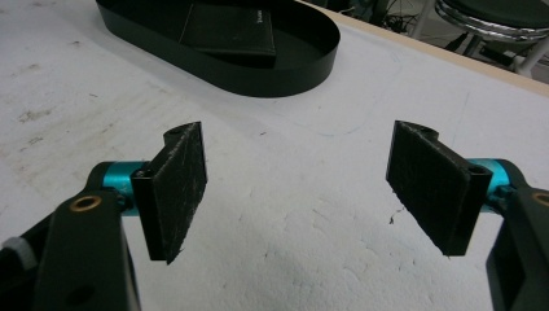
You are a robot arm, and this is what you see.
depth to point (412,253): 167mm
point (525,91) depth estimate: 293mm
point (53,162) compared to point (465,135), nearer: point (53,162)
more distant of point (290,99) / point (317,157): point (290,99)
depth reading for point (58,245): 56mm
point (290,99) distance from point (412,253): 156mm
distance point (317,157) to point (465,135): 136mm
